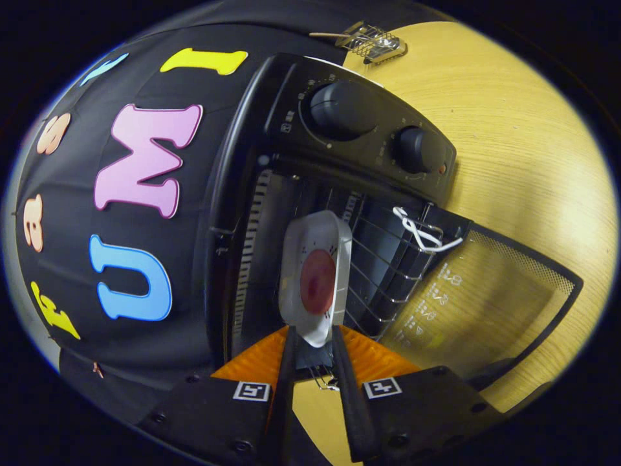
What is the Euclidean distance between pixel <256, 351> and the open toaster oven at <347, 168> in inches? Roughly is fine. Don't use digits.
five inches

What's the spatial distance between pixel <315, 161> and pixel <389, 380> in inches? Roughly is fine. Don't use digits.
five inches

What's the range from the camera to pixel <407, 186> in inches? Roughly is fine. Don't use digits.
five inches

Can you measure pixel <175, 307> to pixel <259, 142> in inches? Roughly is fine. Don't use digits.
twenty-eight inches

